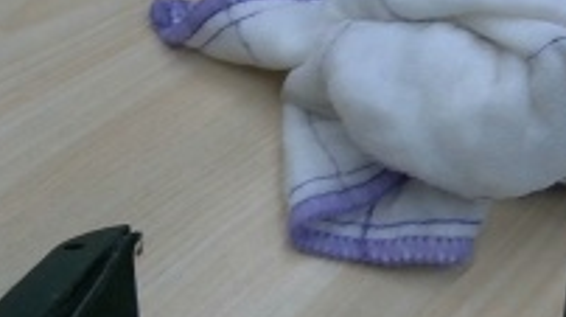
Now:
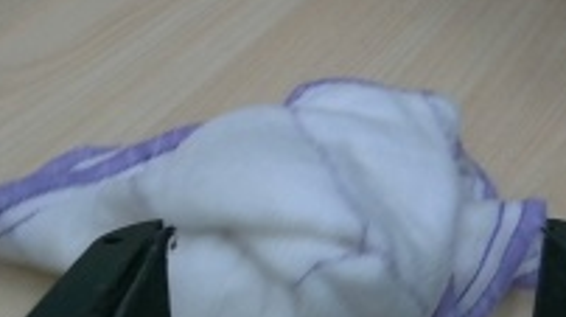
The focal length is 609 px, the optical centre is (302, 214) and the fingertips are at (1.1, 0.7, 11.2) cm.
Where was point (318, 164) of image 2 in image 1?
out of view
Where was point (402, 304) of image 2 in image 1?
out of view
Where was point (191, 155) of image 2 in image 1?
out of view
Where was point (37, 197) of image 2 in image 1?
out of view
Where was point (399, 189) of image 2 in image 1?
out of view
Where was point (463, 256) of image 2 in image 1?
out of view
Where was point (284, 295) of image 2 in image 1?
[519, 66]
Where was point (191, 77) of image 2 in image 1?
out of view
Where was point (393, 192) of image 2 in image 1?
out of view
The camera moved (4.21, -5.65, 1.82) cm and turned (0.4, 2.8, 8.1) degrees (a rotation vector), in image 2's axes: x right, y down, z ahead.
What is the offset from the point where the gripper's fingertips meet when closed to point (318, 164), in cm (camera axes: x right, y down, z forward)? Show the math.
In image 1: out of view, so can't triangulate
Depth by eye ≈ 13.9 cm
Right of the camera = (x - centre x) · depth / focal length = (318 - 302) · 13.9 / 609 = 0.4 cm
Down from the camera = (y - centre y) · depth / focal length = (164 - 214) · 13.9 / 609 = -1.1 cm
Offset = (right, down, depth) - fingertips = (0.4, -1.1, 13.9) - (1.1, 0.7, 11.2) = (-0.7, -1.8, 2.7) cm
Between the fingers? no
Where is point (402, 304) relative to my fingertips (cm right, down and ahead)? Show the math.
In image 1: out of view, so can't triangulate
Depth by eye ≈ 12.7 cm
Right of the camera = (x - centre x) · depth / focal length = (402 - 302) · 12.7 / 609 = 2.1 cm
Down from the camera = (y - centre y) · depth / focal length = (304 - 214) · 12.7 / 609 = 1.9 cm
Offset = (right, down, depth) - fingertips = (2.1, 1.9, 12.7) - (1.1, 0.7, 11.2) = (1.0, 1.2, 1.5) cm
Between the fingers? maybe
